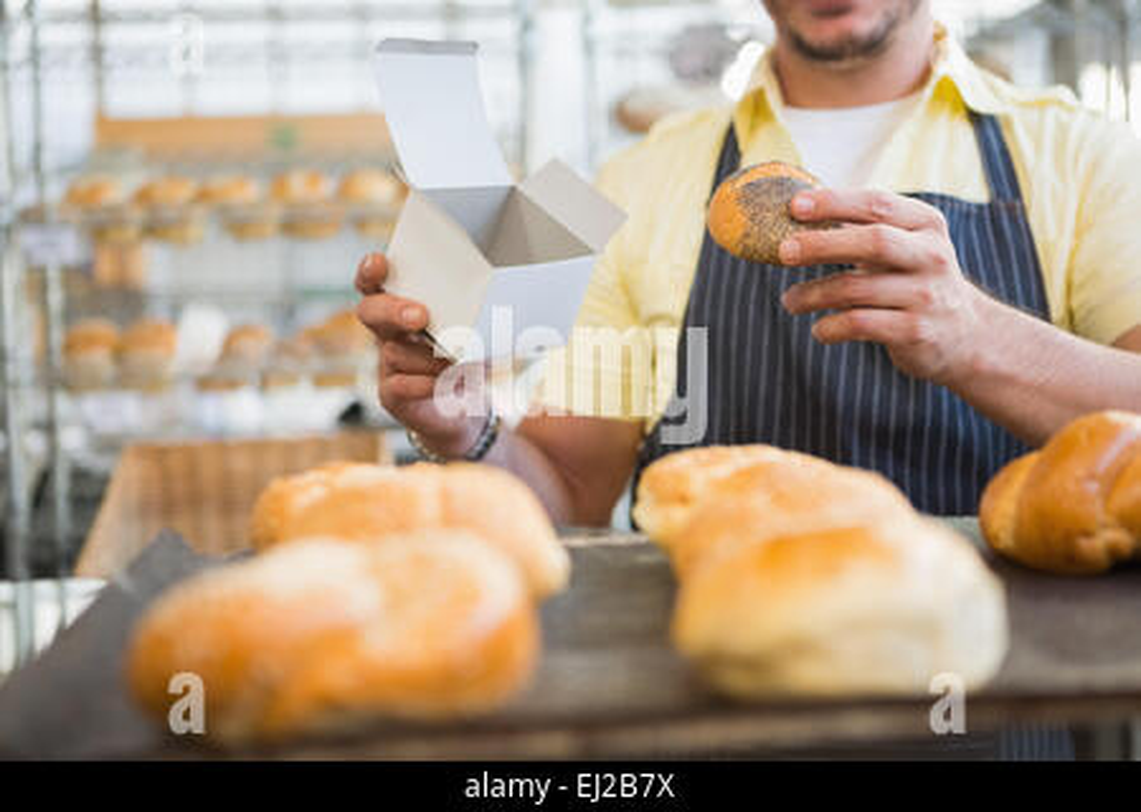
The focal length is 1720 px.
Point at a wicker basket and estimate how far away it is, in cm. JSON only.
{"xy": [201, 493], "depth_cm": 214.8}
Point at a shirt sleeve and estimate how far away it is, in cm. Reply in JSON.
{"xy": [604, 328], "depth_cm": 135.8}
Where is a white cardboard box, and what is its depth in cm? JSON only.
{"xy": [480, 214], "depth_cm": 101.6}
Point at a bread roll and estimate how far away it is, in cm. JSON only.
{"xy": [341, 638], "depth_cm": 66.5}
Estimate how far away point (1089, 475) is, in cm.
86.6
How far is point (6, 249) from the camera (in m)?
2.209
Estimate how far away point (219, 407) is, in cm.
294.3
